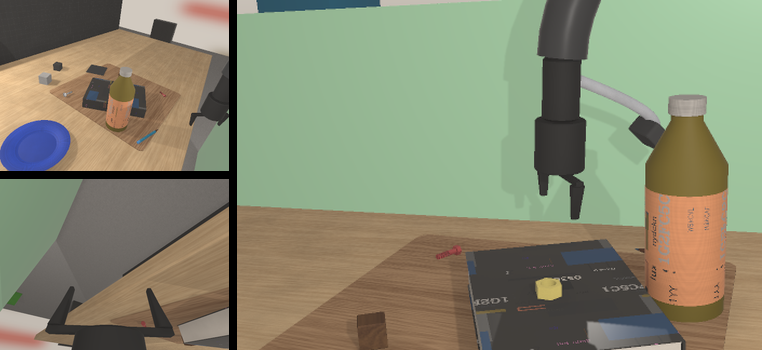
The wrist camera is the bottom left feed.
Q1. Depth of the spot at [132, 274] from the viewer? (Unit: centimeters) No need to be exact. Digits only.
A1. 16

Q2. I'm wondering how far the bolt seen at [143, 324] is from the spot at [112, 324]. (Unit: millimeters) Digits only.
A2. 88

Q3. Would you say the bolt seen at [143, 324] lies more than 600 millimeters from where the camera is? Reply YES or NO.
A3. NO

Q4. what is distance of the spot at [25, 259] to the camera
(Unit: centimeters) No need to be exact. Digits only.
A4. 51

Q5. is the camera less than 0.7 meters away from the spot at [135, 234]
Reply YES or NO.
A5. NO

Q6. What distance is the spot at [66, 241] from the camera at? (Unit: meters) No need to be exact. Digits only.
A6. 1.18

